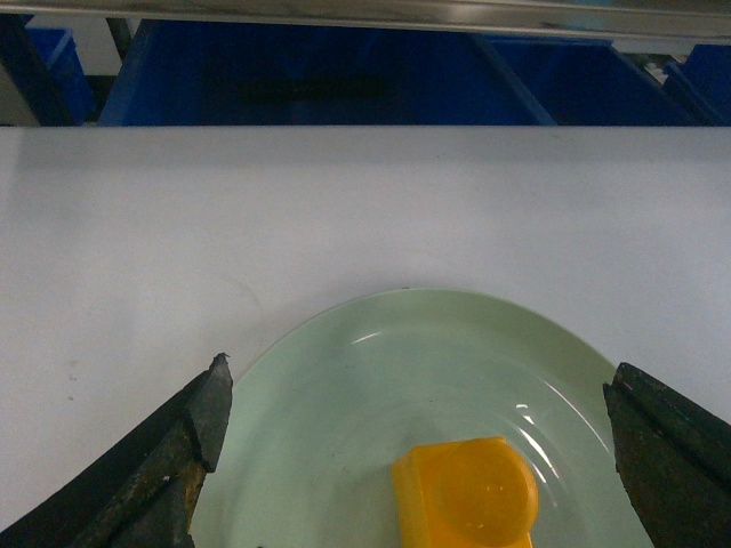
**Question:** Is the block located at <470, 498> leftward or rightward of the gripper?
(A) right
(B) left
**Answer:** (A) right

